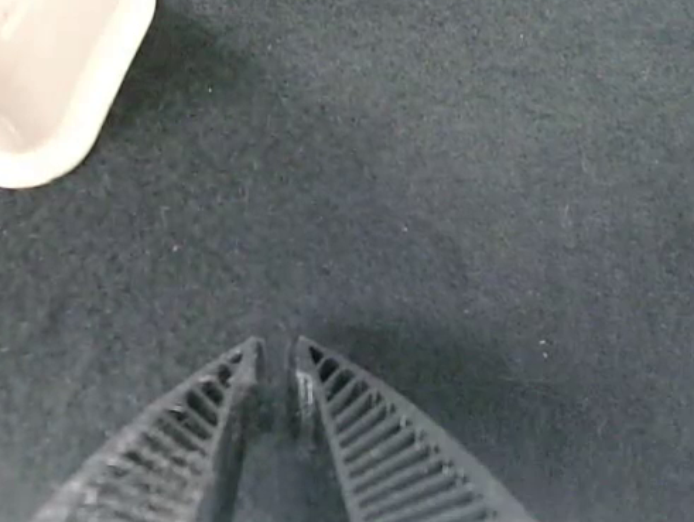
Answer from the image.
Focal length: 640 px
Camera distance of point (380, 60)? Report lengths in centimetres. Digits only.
15.8
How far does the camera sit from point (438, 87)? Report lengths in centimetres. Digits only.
15.8
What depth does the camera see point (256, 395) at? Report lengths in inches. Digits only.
4.7
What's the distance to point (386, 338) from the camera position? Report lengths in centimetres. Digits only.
14.0
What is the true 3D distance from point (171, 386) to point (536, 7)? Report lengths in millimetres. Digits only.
128
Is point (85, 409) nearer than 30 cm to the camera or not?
yes
